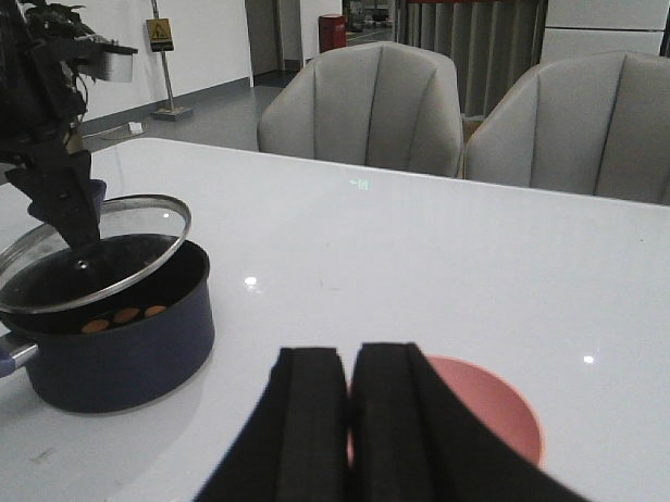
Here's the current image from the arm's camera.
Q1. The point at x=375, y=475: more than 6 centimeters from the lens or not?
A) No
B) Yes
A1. B)

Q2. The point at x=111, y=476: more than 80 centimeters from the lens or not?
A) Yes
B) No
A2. B)

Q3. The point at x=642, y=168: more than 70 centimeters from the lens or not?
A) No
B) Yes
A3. B)

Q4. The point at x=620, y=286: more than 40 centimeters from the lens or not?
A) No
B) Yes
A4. B)

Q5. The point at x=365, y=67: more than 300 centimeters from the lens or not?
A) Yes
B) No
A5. B)

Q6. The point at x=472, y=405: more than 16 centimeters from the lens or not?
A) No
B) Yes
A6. B)

